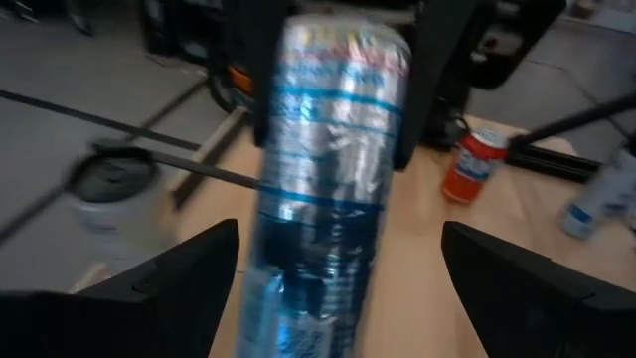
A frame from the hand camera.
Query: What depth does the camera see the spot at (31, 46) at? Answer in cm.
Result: Approx. 246.3 centimeters
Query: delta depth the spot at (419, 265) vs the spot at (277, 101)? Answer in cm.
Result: Approx. 32.9 centimeters
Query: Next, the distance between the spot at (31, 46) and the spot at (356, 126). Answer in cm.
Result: Approx. 341.2 centimeters
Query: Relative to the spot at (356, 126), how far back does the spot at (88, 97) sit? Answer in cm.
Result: Approx. 197.7 centimeters
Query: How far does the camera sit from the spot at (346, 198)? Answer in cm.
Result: Approx. 10.6 centimeters
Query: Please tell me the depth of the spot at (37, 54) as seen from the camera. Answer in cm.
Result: Approx. 238.8 centimeters
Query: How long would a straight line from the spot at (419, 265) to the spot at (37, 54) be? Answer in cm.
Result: Approx. 316.6 centimeters
